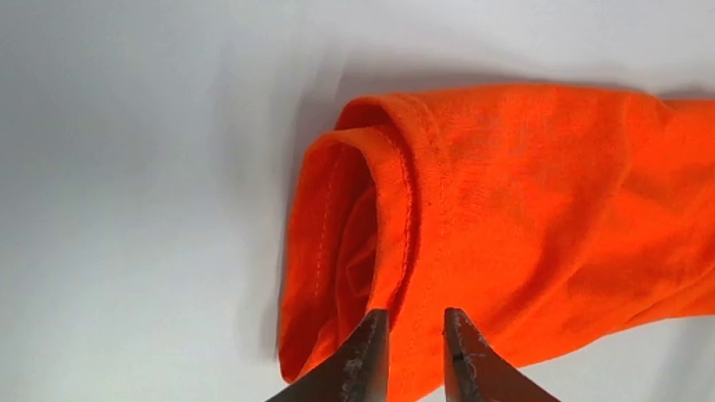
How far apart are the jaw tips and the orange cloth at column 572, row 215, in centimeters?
The gap is 13.8 cm.
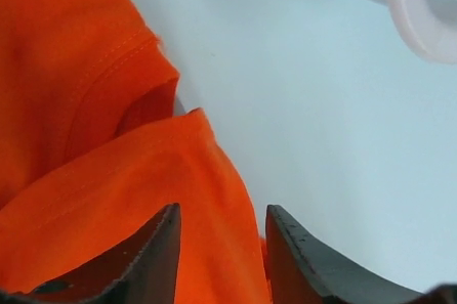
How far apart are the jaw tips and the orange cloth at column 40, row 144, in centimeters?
The gap is 9.5 cm.
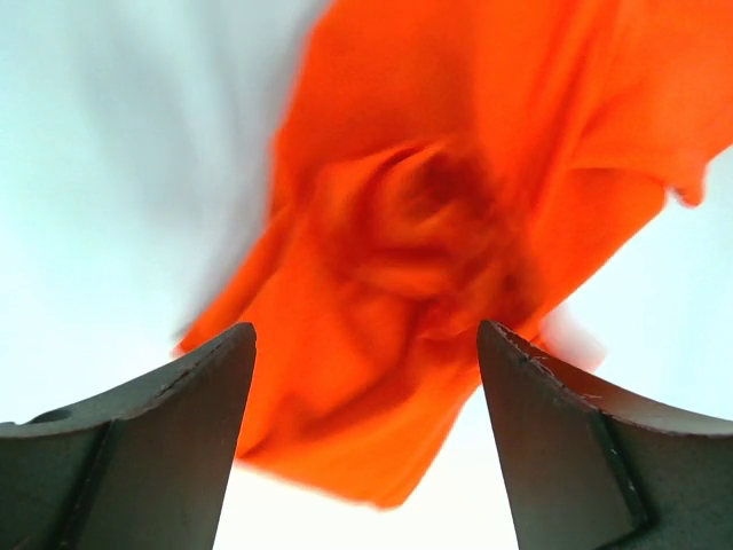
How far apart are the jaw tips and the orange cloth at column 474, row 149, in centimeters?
The gap is 8.6 cm.
